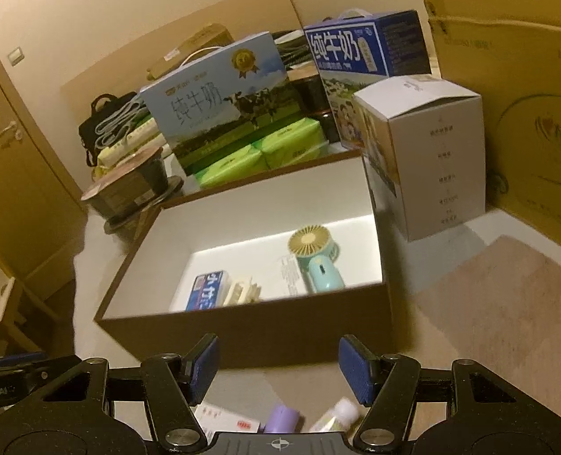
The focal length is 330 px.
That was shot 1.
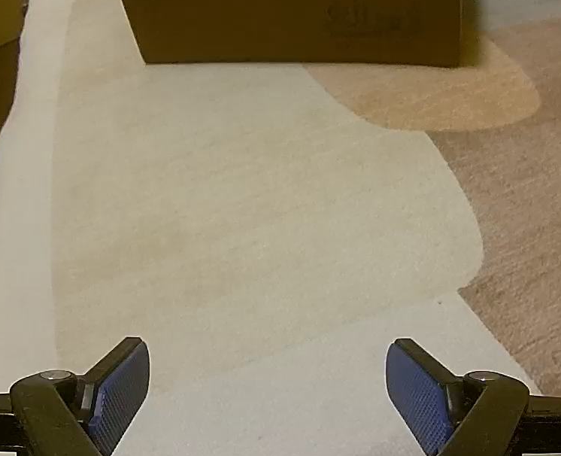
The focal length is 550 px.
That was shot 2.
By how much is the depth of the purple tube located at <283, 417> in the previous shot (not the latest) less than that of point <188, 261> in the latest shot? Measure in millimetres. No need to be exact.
114 millimetres.
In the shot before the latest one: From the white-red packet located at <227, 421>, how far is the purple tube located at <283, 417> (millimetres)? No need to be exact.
Roughly 53 millimetres.
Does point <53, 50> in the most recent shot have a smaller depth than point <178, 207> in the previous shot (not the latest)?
No.
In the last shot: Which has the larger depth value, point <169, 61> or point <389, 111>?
Point <169, 61>.
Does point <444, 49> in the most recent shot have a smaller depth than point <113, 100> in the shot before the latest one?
Yes.
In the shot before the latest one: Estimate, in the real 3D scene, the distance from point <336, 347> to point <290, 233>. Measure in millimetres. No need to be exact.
Roughly 253 millimetres.
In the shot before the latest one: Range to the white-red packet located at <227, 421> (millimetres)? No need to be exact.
Roughly 271 millimetres.
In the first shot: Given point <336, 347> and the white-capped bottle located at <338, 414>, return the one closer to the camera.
The white-capped bottle located at <338, 414>.
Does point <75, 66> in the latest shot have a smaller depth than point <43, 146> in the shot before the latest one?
Yes.
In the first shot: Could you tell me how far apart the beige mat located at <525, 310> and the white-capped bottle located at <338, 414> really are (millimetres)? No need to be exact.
Roughly 237 millimetres.
